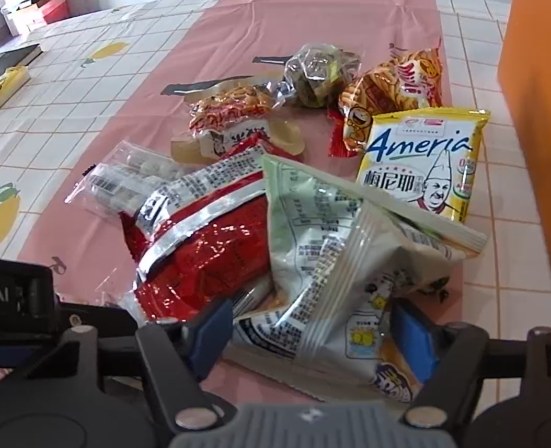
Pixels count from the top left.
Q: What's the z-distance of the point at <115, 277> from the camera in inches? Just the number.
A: 8.7
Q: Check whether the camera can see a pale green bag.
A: yes
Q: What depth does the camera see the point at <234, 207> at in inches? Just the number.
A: 7.6
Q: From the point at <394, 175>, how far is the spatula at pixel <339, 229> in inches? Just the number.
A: not visible
